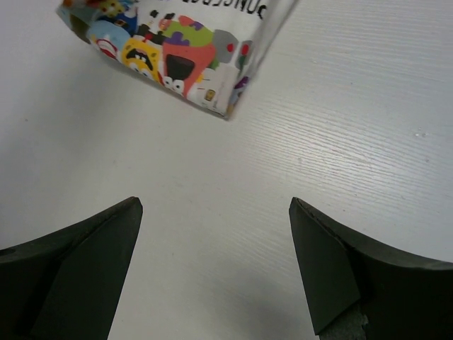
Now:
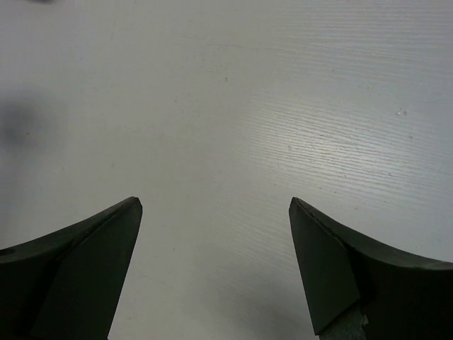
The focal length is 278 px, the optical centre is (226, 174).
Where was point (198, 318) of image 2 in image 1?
[194, 326]
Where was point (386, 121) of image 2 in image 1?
[403, 142]
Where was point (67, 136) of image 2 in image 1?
[68, 127]
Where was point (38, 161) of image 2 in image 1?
[36, 150]
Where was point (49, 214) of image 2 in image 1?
[46, 206]
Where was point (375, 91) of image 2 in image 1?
[394, 109]
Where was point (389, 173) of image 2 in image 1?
[401, 196]
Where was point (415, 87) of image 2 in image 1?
[436, 109]
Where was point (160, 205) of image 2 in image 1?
[161, 208]
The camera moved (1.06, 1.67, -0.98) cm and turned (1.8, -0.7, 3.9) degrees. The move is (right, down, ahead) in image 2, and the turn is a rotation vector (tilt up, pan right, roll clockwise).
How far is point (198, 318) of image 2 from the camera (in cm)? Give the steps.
Match in image 1: (194, 326)
Lens distortion: small
Without the rotation = (194, 326) rotated by (-1.8, 0.7, -3.9) degrees = (208, 339)
Parallax in y = 339 - 318 = 21 px
Pixels from centre = 339 - 174 = 165 px
Depth = (focal length × move down - pixels from centre × move ahead) / parallax = (278 × 1.67 - 165 × (-0.98)) / 21 = (464.26 - (-161.7)) / 21 = 625.96 / 21 = 29.8 cm
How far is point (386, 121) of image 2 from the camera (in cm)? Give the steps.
Match in image 1: (403, 142)
Lens distortion: small
Without the rotation = (403, 142) rotated by (-1.8, 0.7, -3.9) degrees = (405, 138)
Parallax in x = 405 - 386 = 19 px
Pixels from centre = 405 - 226 = 179 px
Depth = (focal length × move right - pixels from centre × move ahead) / parallax = (278 × 1.06 - 179 × (-0.98)) / 19 = (294.68 - (-175.42)) / 19 = 470.1 / 19 = 24.7 cm
